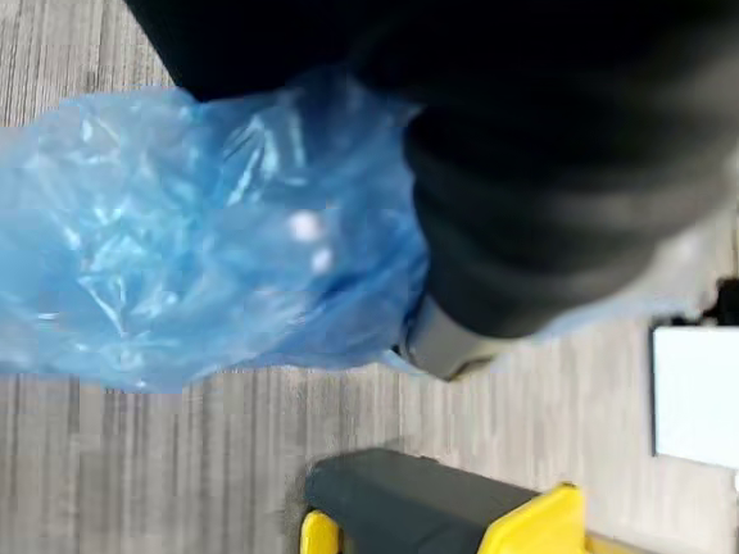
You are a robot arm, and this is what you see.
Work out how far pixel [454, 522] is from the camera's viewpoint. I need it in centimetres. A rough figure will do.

~54cm

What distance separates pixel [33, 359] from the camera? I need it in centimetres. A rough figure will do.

~12cm

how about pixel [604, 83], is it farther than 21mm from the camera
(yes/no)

yes

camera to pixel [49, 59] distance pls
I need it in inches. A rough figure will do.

~22in

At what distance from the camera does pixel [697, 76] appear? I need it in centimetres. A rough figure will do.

~4cm

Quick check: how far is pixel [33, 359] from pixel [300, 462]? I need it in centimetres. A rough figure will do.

~74cm

